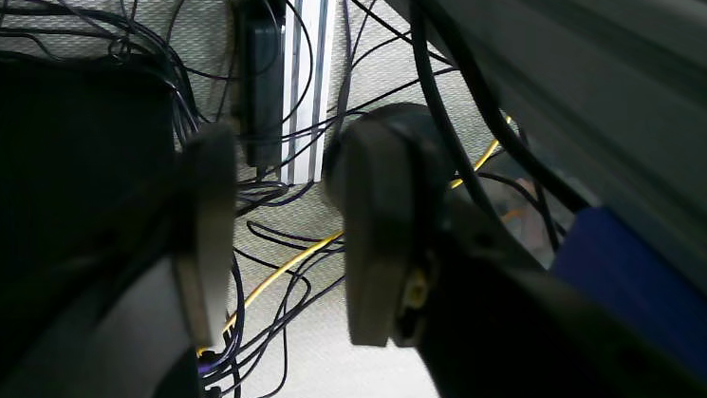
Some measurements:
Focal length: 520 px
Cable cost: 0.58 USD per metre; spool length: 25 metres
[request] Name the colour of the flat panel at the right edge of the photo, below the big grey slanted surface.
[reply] Dark blue
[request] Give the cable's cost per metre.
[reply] 0.58 USD per metre
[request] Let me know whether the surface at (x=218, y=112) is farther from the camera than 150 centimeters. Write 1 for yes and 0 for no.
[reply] 0
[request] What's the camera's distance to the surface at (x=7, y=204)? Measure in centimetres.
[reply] 39.9 centimeters.
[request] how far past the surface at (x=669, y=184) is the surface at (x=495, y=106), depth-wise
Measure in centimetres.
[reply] 6.3 centimeters.
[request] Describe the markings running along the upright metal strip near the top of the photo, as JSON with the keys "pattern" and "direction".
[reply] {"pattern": "stripes", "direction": "lengthwise"}
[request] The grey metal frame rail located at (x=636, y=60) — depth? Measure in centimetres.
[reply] 16.0 centimeters.
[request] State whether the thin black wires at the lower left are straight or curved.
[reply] Curved and looping
